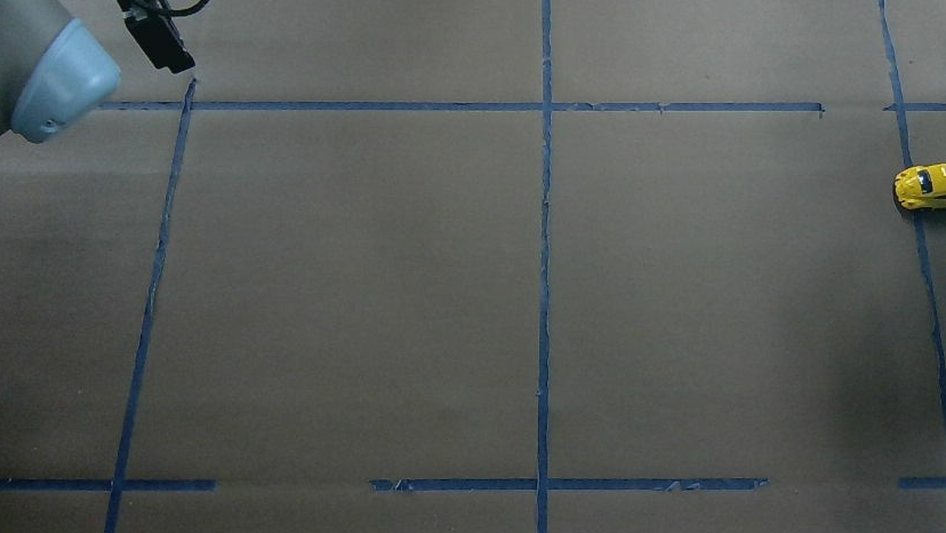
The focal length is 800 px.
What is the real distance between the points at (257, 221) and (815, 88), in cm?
63.0
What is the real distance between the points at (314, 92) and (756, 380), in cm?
57.1
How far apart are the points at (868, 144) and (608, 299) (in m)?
0.34
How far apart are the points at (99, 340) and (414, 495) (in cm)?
35.4
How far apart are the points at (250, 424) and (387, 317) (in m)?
0.16
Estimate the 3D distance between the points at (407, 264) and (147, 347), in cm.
26.7
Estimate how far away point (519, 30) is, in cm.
93.3
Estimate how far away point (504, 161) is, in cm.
87.4
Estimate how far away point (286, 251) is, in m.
0.83
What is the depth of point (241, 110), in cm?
89.3
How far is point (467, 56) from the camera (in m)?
0.92
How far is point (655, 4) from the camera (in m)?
0.94
